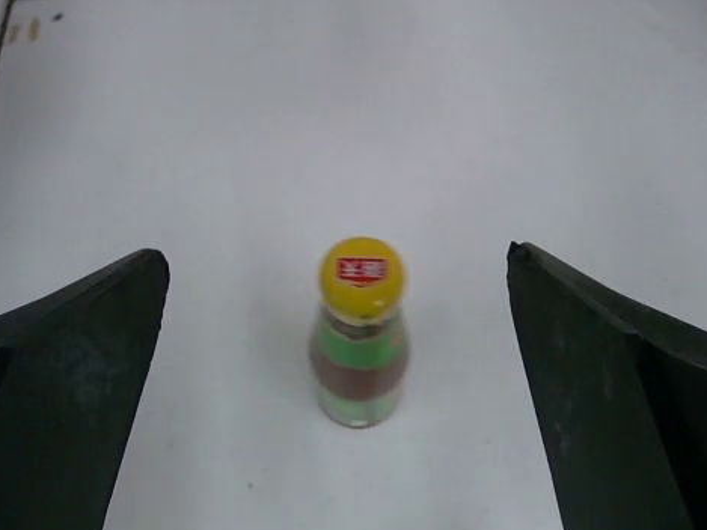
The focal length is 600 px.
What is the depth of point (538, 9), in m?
0.571
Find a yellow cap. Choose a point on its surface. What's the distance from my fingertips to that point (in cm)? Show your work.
Where the fingertips would meet: at (336, 260), depth ≈ 14.9 cm
Yellow cap: at (362, 270), depth ≈ 22.5 cm
Forward = object depth - fingertip depth = 22.5 - 14.9 = 7.6 cm
Right of the fingertips ≈ 0.7 cm
Down from the fingertips ≈ 1.4 cm
Straight-line distance = √(forward² + right² + down²) = √(7.6² + 0.7² + 1.4²) = 7.8 cm
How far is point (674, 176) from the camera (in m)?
0.470
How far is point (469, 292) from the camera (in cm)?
41.8
